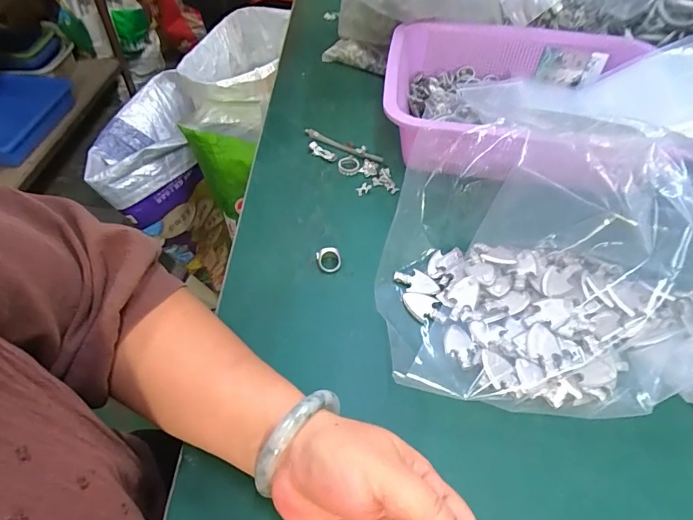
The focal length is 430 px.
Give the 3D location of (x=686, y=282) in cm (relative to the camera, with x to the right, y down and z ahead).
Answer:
(28.6, 1.9, 37.6)

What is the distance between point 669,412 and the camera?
12.52 inches

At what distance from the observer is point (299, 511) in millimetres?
228

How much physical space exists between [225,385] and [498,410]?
0.195m

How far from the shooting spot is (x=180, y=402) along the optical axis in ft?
0.861

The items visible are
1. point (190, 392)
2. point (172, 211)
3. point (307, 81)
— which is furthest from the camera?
point (172, 211)

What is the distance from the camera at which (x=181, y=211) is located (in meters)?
0.847

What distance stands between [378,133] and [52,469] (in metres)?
0.437

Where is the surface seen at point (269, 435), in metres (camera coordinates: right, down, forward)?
(-0.042, 0.095, 0.233)

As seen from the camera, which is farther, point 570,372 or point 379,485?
point 570,372

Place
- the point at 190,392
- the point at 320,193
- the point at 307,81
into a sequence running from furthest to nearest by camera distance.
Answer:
the point at 307,81
the point at 320,193
the point at 190,392

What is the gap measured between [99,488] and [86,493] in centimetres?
1.0

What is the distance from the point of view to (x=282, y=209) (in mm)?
434

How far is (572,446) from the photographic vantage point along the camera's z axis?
0.998ft

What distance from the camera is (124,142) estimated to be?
2.681 ft

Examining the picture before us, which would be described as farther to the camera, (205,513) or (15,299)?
(205,513)

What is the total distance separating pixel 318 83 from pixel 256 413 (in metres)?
0.472

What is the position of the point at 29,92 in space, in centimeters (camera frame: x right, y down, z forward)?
(-100.1, -52.7, 132.3)

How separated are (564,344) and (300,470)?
22.6cm

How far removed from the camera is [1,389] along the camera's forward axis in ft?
0.605

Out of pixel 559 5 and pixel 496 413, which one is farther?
pixel 559 5

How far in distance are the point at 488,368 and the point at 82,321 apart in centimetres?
28.7

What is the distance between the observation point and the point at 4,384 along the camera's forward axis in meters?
0.187
